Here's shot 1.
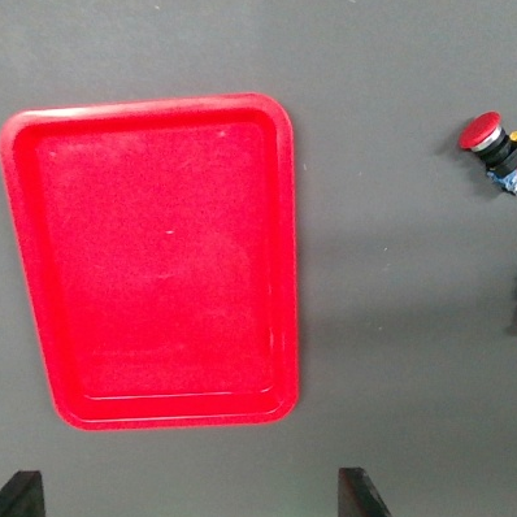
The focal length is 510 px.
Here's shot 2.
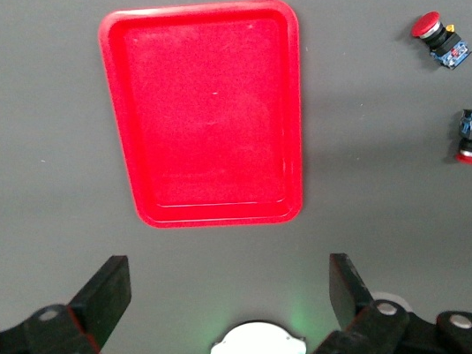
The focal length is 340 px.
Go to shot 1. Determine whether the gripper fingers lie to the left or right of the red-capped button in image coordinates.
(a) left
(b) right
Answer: a
